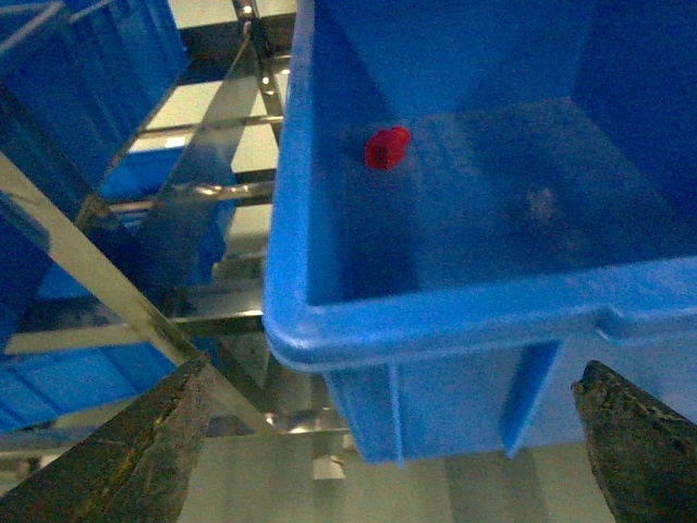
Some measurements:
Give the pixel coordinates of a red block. (x=387, y=147)
